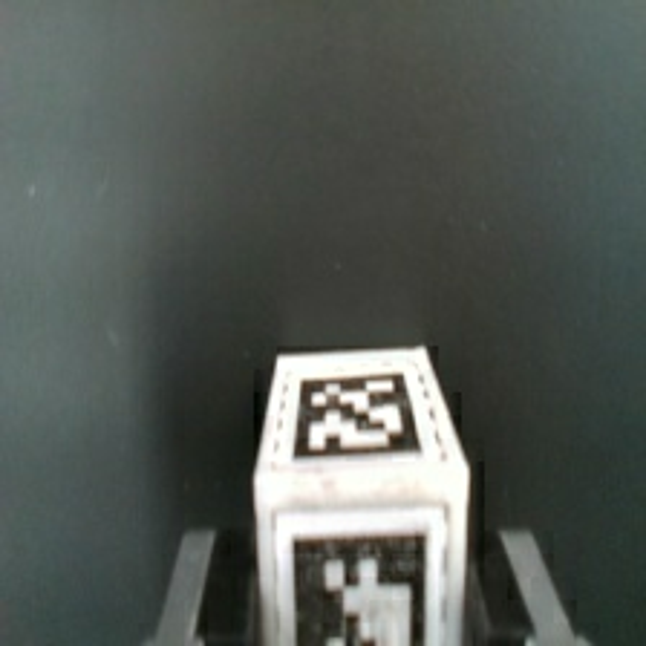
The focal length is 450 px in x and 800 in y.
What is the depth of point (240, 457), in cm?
9.7
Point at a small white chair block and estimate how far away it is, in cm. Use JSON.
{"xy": [361, 477], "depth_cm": 6.3}
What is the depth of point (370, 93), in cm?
8.6
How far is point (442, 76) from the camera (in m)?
0.085
